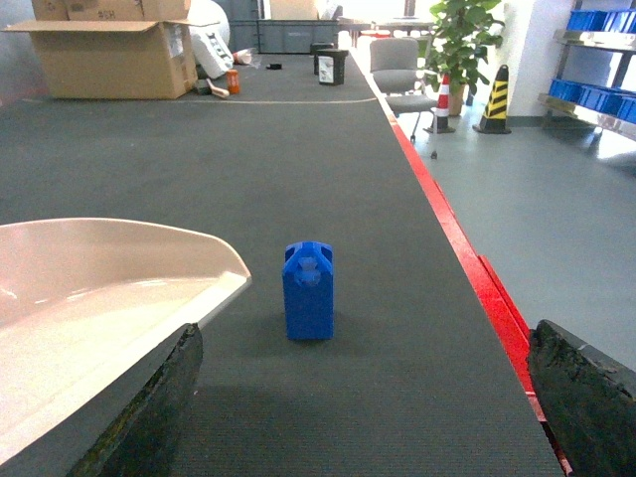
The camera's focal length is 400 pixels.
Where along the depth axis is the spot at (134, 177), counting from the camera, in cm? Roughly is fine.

80

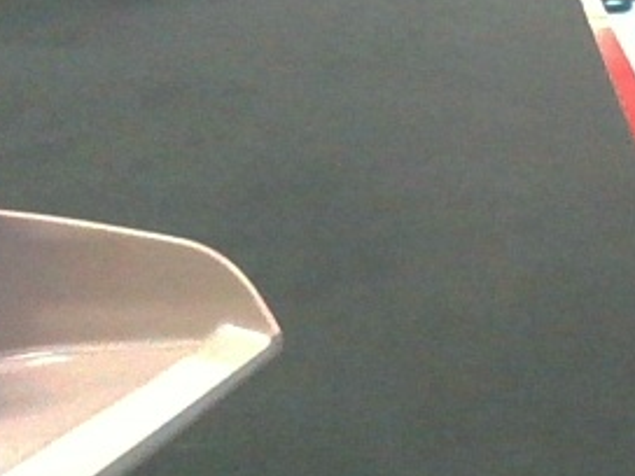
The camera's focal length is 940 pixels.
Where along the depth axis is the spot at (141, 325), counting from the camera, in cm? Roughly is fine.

32

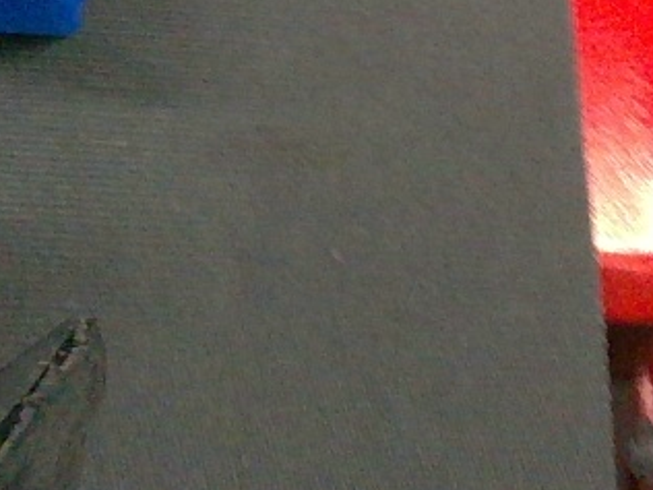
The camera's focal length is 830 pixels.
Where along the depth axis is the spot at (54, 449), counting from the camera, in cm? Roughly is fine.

9

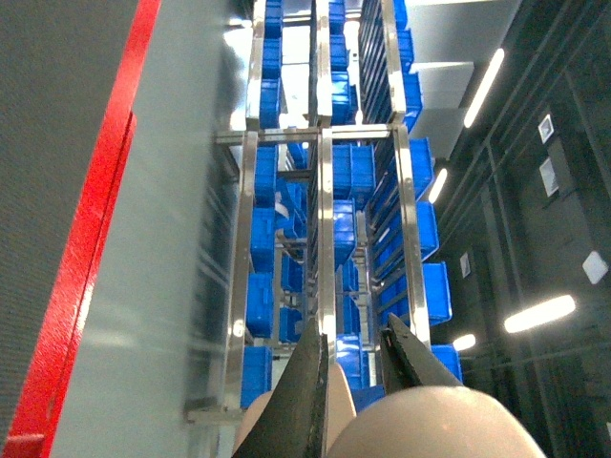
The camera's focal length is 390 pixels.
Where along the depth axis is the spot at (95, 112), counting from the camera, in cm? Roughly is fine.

25

